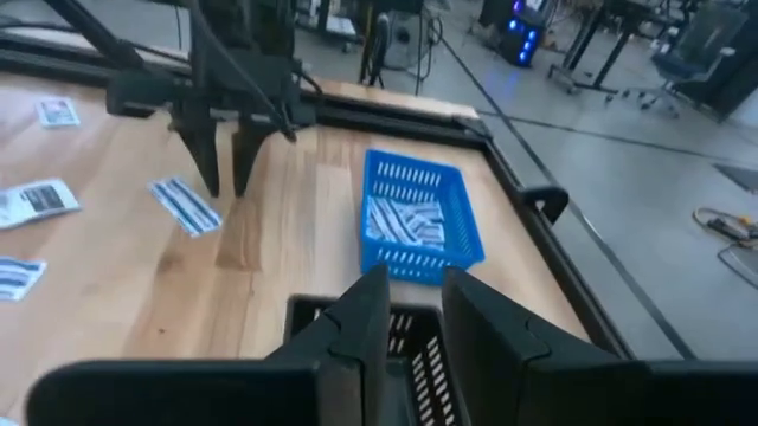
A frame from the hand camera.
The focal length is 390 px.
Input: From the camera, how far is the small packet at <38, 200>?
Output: 33.6 cm
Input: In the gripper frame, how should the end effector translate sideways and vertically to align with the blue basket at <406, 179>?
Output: 2.1 cm right / 6.7 cm down
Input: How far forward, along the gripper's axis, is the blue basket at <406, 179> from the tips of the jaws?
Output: 34.7 cm
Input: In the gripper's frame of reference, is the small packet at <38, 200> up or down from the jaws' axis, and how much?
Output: 5.2 cm down
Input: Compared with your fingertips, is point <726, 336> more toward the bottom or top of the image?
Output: Bottom
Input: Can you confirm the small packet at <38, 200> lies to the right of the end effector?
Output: No
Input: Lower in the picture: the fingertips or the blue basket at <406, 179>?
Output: The fingertips
